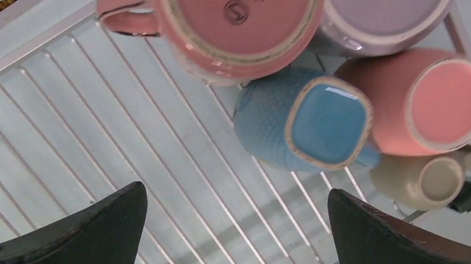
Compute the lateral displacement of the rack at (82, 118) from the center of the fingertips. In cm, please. left: 15.0
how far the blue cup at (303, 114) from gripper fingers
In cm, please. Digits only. 6.4
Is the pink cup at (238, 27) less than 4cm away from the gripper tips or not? Nope
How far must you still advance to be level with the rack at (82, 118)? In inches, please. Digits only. 5.7
